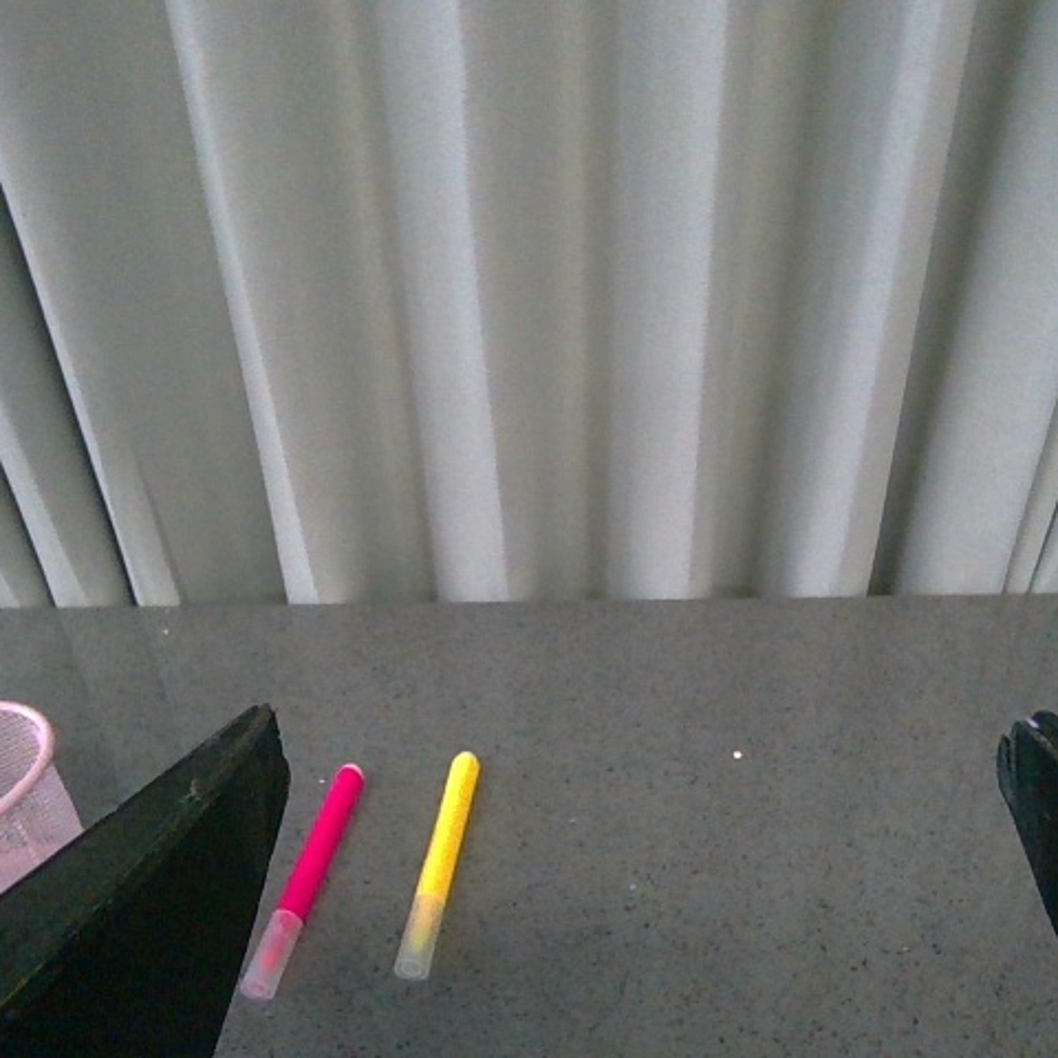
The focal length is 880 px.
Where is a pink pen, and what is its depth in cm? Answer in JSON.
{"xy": [285, 924], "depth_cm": 40.2}
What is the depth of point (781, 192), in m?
0.57
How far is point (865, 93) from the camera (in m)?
0.50
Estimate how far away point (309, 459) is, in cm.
61.6
